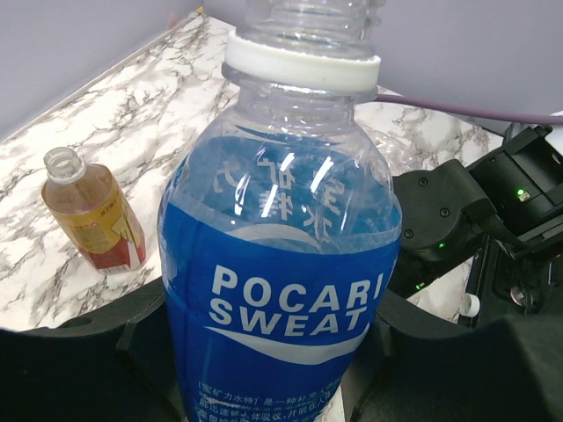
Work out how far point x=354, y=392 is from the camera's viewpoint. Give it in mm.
91

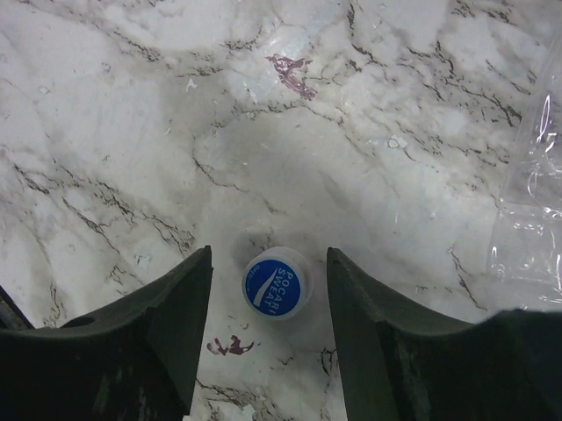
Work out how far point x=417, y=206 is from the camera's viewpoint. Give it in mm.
144

